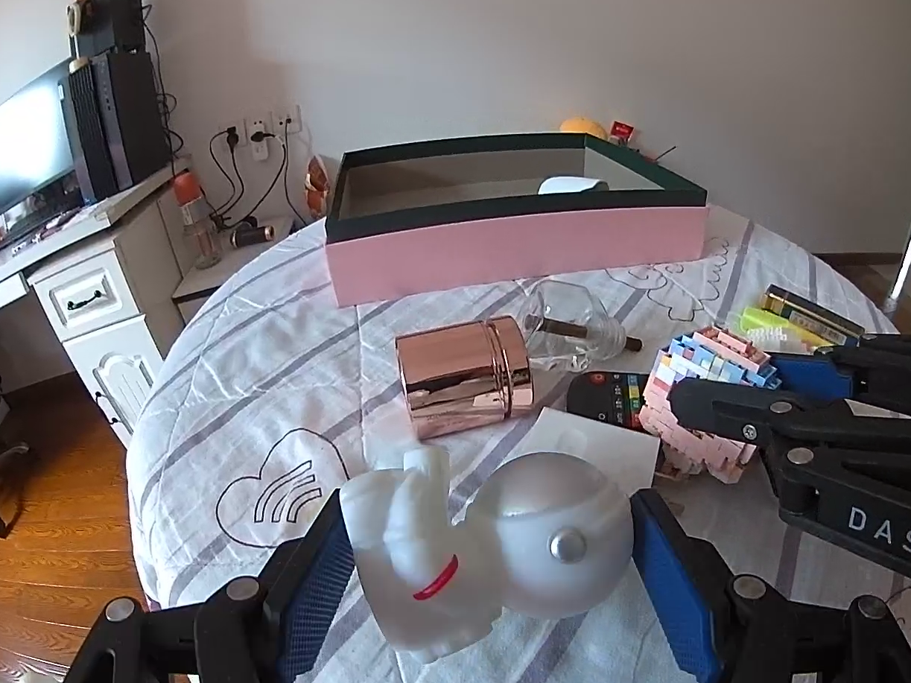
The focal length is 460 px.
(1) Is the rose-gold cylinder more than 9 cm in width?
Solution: No.
